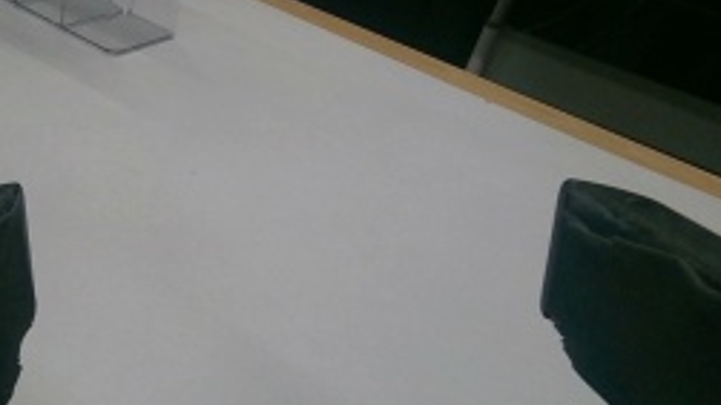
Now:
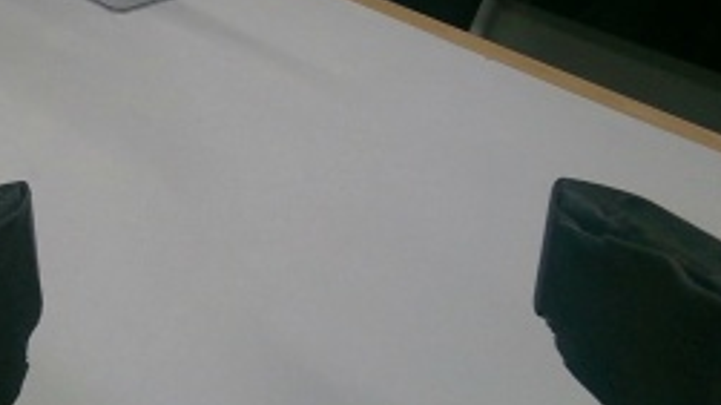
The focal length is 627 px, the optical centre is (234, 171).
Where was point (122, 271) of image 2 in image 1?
[106, 335]
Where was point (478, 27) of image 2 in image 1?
[476, 61]
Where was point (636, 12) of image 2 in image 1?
[635, 44]
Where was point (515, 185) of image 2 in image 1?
[515, 236]
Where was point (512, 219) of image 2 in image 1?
[513, 274]
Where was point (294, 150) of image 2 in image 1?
[288, 200]
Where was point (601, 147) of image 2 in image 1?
hidden
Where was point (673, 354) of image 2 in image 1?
on the gripper
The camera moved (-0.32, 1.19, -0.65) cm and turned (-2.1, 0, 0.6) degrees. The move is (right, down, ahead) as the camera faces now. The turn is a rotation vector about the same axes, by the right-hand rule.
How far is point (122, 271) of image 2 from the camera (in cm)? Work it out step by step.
Same point in image 1: (106, 335)
Lens distortion: small
Corrected for the turn = (106, 335) rotated by (2.1, 0, -0.6) degrees = (109, 312)
Shift in y = 312 - 271 = 41 px
Pixels from centre = 312 - 171 = 141 px
Depth = (focal length · move down - pixels from centre · move ahead) / shift = (627 · 1.19 - 141 · (-0.65)) / 41 = (746.13 - (-91.65)) / 41 = 837.78 / 41 = 20.4 cm
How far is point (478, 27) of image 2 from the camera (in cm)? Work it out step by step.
Same point in image 1: (476, 61)
Lens distortion: small
Corrected for the turn = (476, 61) rotated by (2.1, 0, -0.6) degrees = (476, 35)
Shift in y = 35 - 27 = 8 px, too small to triangulate
Depth by eye ≈ 166.1 cm
